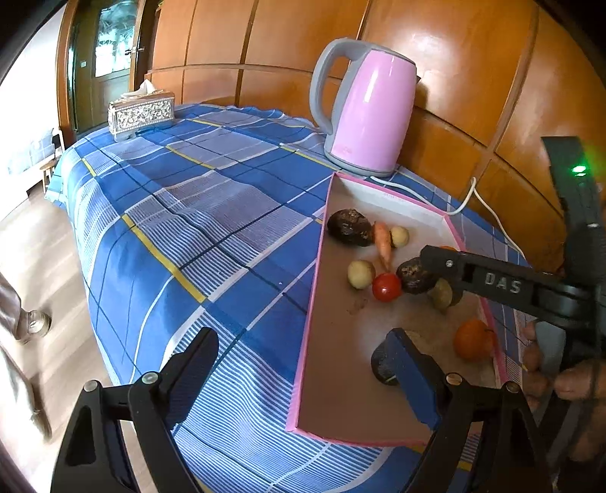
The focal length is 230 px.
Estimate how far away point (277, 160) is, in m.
0.367
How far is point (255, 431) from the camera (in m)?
0.125
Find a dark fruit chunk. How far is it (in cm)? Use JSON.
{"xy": [348, 226], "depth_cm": 22.9}
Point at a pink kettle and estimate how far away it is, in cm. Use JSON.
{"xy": [367, 129], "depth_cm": 33.4}
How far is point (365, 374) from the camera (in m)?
0.151
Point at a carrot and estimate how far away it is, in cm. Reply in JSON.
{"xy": [381, 235], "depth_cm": 24.1}
